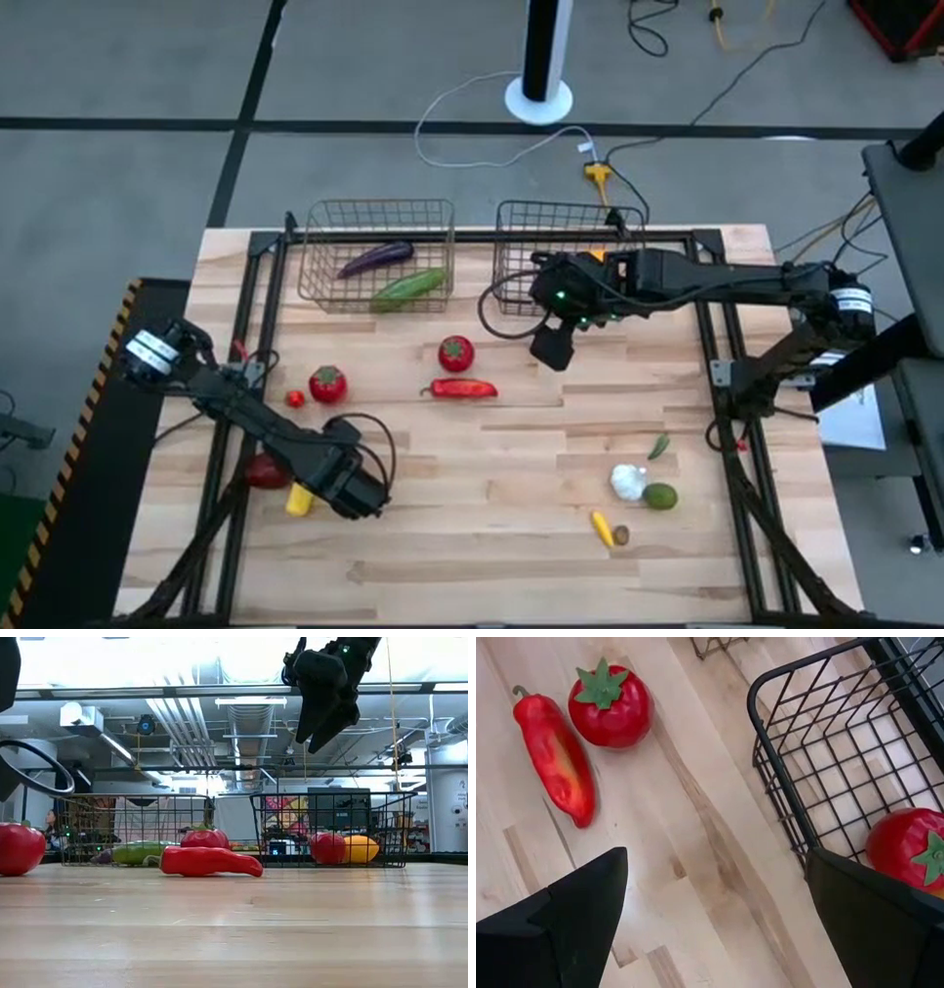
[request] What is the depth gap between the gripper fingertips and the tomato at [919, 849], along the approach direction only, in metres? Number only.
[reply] 0.116
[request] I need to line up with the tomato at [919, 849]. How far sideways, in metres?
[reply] right by 0.159
